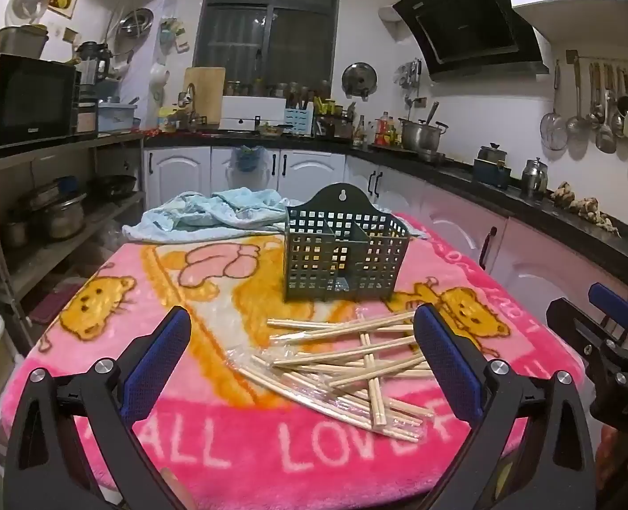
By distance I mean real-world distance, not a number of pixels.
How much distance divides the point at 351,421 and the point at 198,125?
2069mm

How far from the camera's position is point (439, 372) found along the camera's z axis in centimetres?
8.7

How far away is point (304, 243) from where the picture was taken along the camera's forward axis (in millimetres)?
356

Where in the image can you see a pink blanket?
(231, 455)

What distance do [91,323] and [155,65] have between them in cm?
191.7

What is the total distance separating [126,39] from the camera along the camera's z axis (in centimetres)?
103.9

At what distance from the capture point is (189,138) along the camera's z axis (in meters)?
1.34

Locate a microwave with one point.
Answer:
[28,101]

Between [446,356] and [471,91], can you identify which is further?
[471,91]

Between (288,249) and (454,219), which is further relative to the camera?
(454,219)

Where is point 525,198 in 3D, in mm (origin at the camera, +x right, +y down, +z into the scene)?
(612, -147, 598)

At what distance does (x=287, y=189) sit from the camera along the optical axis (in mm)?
1614

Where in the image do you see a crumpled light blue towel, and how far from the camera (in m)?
(209, 216), 0.581 m

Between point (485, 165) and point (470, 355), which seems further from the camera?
point (485, 165)

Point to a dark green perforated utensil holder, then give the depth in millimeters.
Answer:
[345,249], 383 millimeters

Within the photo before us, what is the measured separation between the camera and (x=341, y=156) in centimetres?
159.3

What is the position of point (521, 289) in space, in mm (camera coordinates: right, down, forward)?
(495, 91, 509)

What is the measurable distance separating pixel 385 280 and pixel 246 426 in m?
0.29

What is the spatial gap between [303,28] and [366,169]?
149.5cm

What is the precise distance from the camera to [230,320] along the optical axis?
13.14 inches

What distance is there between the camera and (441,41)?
1068 millimetres
